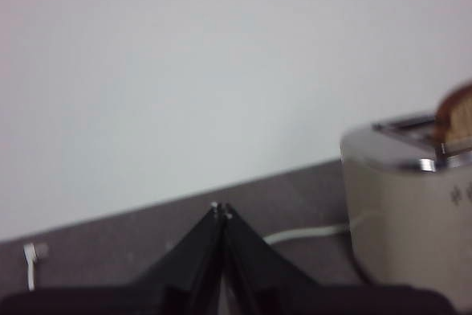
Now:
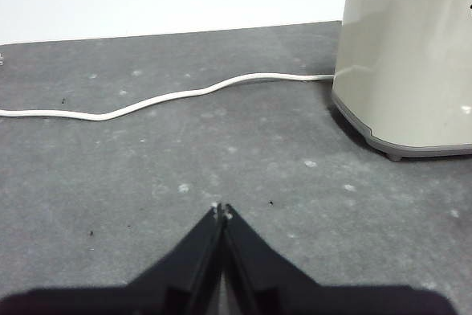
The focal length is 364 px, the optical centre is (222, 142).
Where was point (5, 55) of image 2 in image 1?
[49, 244]
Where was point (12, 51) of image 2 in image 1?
[55, 239]
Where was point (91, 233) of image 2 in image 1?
out of view
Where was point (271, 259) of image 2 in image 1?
on the gripper
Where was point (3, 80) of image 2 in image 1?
[50, 272]
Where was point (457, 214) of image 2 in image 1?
out of view
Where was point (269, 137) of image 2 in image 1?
hidden
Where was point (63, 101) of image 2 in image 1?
hidden
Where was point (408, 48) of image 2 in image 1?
[409, 230]
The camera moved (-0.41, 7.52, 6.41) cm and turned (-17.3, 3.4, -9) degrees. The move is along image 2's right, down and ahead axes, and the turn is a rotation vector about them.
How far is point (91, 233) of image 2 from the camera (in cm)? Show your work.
Match in image 1: out of view, so can't triangulate
Depth by eye ≈ 28.8 cm
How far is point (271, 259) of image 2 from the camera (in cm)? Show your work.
Match in image 1: it moves with the camera, so can't triangulate
Depth by eye ≈ 9.0 cm
